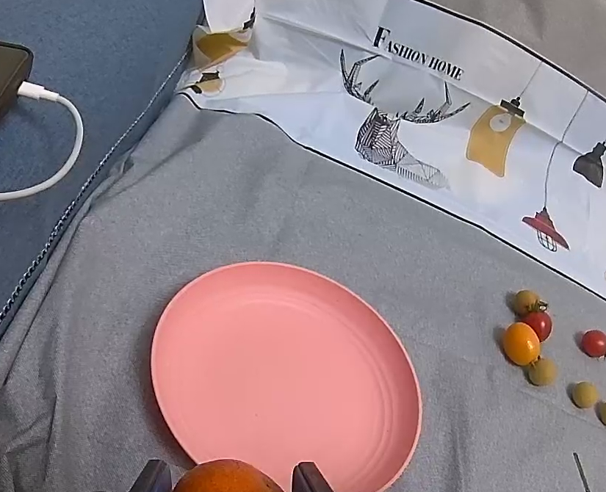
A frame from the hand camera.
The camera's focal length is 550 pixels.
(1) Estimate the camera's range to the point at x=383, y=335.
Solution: Roughly 0.417 metres
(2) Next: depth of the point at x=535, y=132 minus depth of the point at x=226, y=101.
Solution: Roughly 0.104 metres
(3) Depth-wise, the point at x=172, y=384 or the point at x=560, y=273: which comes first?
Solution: The point at x=172, y=384
